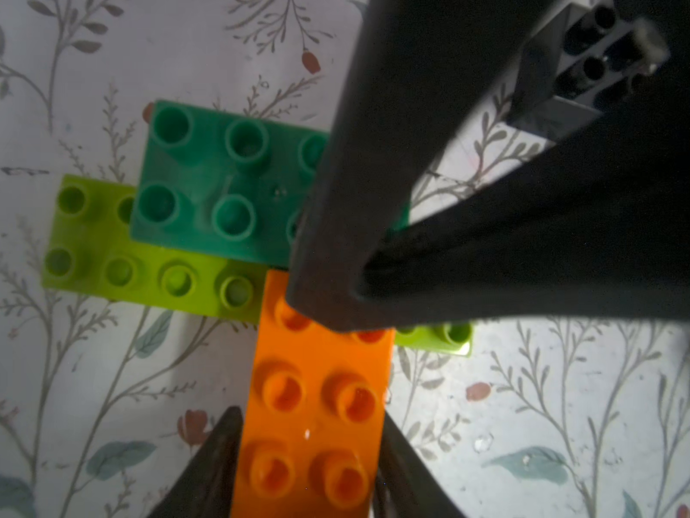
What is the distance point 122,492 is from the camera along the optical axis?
0.086 m

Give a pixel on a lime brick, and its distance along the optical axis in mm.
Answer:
(148, 273), 78 mm

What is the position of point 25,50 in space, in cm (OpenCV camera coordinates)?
(-10.6, -6.6, 8.3)

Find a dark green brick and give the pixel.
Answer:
(225, 183)

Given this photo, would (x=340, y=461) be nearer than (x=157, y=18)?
Yes

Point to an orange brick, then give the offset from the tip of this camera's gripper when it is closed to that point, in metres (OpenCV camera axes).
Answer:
(319, 403), offset (0.005, -0.016, -0.024)

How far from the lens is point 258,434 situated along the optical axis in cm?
6.9

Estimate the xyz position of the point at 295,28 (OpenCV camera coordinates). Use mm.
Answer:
(-18, -75, 98)

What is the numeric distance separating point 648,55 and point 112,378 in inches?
7.91

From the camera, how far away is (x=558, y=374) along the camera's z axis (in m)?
0.113

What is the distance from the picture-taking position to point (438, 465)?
0.104m

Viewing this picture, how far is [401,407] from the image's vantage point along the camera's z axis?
4.03 inches

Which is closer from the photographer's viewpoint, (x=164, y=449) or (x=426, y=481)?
(x=426, y=481)

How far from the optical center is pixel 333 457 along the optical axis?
2.76 inches

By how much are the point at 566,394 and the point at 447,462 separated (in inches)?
1.91

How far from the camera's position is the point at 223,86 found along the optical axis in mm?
94

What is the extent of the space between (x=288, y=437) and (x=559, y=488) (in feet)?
0.341

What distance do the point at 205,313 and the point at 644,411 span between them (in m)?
0.156

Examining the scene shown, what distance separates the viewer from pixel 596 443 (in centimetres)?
11.5
